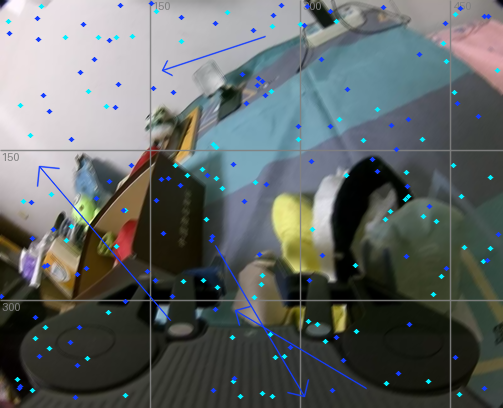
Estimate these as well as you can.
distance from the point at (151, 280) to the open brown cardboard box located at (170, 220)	24.0 centimeters
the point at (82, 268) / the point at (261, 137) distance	47.2 centimeters
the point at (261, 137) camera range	38.1 centimeters
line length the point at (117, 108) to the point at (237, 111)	45.7 centimeters
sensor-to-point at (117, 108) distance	64.4 centimeters
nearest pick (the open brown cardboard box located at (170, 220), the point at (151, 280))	the point at (151, 280)
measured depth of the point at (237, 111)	50.3 centimeters
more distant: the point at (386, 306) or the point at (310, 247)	the point at (310, 247)
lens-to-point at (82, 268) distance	40.9 centimeters
